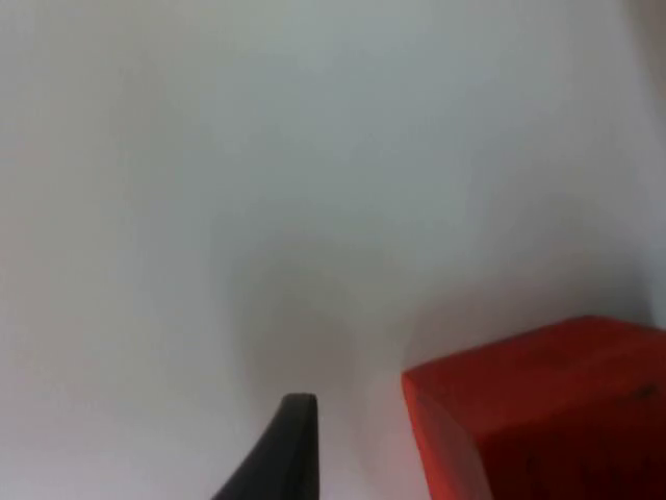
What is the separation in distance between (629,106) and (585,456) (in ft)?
0.305

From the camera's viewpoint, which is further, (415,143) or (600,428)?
(415,143)

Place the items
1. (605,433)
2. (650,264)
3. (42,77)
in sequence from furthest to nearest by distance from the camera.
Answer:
(650,264), (42,77), (605,433)

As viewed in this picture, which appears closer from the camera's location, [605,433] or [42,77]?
[605,433]

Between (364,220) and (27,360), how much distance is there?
0.078m

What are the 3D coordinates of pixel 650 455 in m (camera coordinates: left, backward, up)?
(-0.049, -0.102, -0.031)

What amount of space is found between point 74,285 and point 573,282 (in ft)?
0.373

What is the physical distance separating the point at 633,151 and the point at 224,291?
10.3 centimetres

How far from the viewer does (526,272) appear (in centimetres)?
15.2

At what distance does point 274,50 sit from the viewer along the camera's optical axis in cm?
14.2

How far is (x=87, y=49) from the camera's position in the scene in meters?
0.135

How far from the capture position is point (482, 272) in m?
0.150

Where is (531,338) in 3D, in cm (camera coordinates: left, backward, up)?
(-4.4, -14.6, -1.7)

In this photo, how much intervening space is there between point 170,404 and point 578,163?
0.359 feet

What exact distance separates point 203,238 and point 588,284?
0.092 m

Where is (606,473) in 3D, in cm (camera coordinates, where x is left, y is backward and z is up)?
(-4.2, -10.1, -3.3)

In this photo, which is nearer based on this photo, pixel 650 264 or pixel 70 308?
pixel 70 308

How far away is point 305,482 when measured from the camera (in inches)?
3.66

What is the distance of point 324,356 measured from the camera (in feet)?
0.473

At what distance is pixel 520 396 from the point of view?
0.366 ft

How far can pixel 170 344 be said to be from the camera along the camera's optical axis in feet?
0.455

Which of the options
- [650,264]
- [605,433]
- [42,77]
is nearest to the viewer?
[605,433]

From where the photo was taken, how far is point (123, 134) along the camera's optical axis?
0.137m
